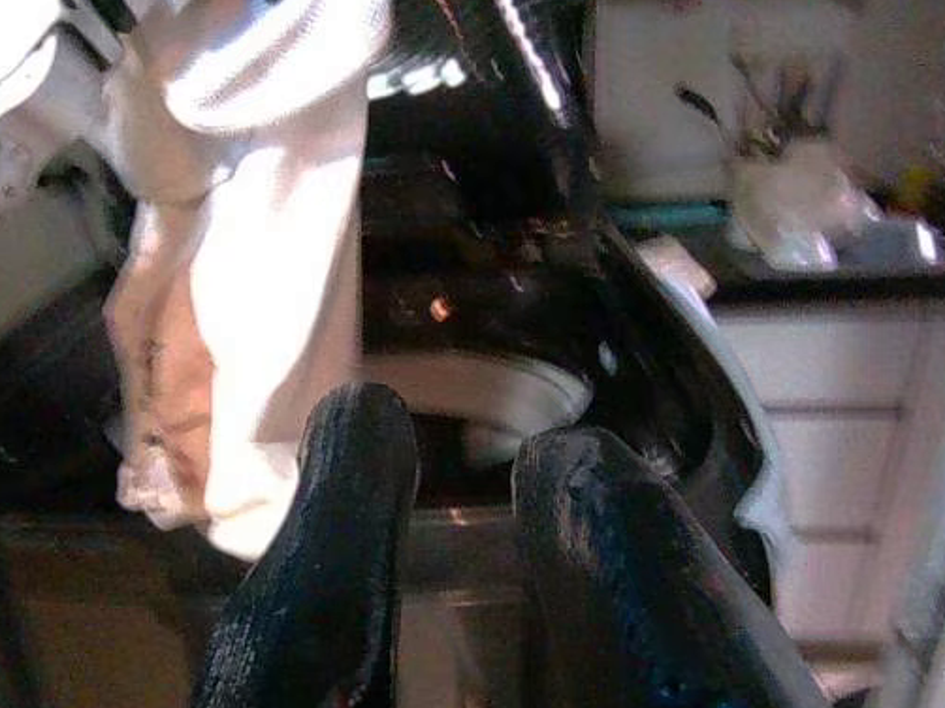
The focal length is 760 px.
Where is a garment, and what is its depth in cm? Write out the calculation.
Position in the image: (251, 270)
Opposite edges: (132, 244), (357, 264)
Apparent span = sqrt((357 - 132)^2 + (264 - 244)^2) = 226 px
True span: about 11.0 cm
Depth = focal length * true span / apparent span = 760 * 11.0 / 226 = 37.0 cm
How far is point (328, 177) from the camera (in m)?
0.343
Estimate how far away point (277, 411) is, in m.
0.356
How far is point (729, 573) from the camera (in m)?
0.069
